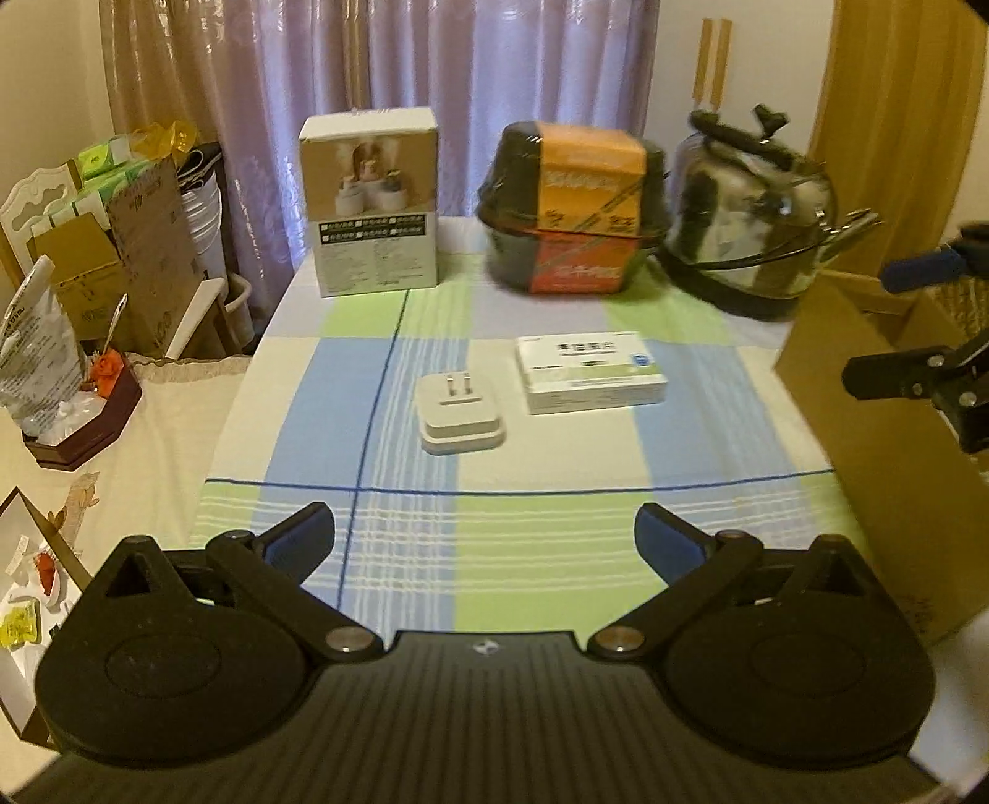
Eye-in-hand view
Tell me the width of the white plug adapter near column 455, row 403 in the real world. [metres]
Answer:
Around 0.06 m.
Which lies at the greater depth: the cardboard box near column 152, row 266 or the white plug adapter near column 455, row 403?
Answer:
The cardboard box.
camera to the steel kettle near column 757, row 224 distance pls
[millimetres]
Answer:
Around 432 mm.
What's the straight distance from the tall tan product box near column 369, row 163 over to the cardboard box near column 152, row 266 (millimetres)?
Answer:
Around 816 mm.
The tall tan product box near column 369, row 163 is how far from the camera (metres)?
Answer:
Around 0.38 m.
